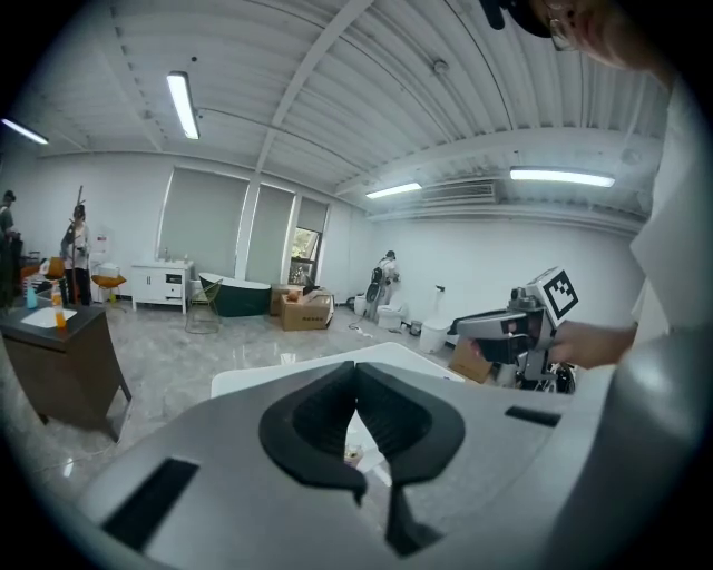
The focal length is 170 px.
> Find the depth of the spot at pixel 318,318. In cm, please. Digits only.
285
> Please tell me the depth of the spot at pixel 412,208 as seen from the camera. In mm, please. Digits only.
3536
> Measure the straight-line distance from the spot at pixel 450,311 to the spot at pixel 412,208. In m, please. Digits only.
2.39
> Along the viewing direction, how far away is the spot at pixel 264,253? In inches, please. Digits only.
137
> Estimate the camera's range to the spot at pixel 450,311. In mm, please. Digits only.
3145
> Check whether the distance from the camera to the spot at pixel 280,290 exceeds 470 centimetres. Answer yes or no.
no
